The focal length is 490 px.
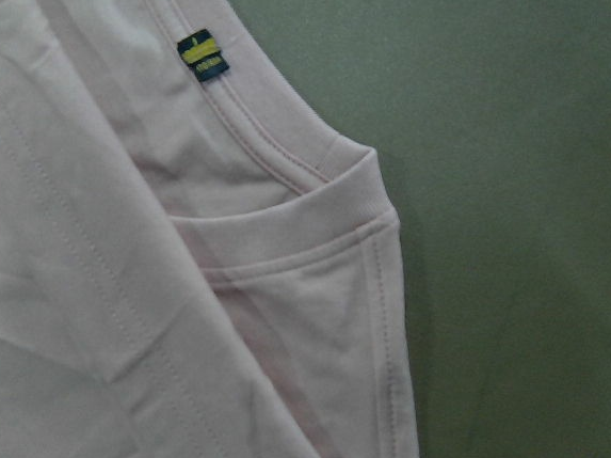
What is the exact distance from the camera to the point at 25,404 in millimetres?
156

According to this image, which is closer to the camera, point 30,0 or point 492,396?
point 492,396

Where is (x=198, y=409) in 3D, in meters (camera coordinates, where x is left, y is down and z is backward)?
(0.033, 0.055, -0.151)

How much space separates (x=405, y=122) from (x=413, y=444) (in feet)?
0.32

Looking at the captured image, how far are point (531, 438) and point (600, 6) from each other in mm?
134

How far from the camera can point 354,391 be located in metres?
0.15

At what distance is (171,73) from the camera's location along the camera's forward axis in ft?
0.54

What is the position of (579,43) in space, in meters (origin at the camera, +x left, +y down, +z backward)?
(-0.086, -0.058, -0.154)

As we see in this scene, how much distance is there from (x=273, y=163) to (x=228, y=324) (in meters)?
0.05

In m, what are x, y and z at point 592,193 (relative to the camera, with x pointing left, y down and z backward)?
(-0.087, -0.011, -0.148)

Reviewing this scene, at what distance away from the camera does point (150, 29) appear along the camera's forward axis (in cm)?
16.7

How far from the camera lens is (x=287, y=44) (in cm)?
16.3

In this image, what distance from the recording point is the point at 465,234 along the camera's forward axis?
15.1 centimetres

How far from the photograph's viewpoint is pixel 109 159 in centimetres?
15.7

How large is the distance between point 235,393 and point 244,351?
0.01 m

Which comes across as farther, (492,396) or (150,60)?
(150,60)

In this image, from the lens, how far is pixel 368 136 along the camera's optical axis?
15.7 cm

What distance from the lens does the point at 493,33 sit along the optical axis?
157 mm

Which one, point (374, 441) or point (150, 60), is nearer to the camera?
point (374, 441)

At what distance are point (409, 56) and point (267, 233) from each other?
0.239 feet

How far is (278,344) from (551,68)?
12.1cm
